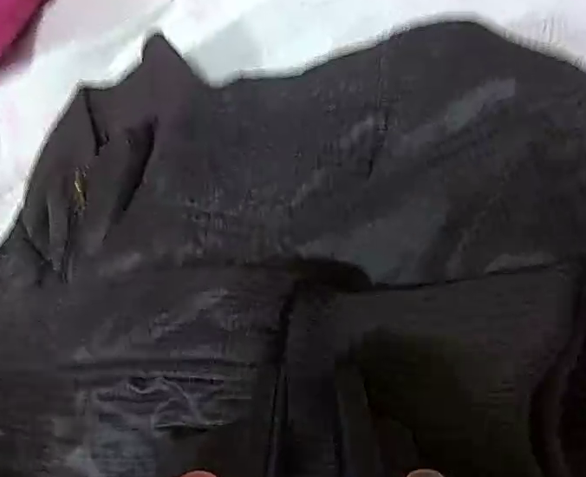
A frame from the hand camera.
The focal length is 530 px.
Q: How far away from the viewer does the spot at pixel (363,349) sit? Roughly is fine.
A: 13 centimeters.
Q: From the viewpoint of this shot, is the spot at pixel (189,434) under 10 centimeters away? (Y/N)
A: N.
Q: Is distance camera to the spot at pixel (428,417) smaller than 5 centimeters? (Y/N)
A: N.
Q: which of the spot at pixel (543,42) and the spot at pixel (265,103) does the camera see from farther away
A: The spot at pixel (265,103).
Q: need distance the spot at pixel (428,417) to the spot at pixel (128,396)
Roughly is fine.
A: 10 centimeters.
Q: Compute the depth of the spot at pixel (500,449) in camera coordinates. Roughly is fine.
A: 10 centimeters.
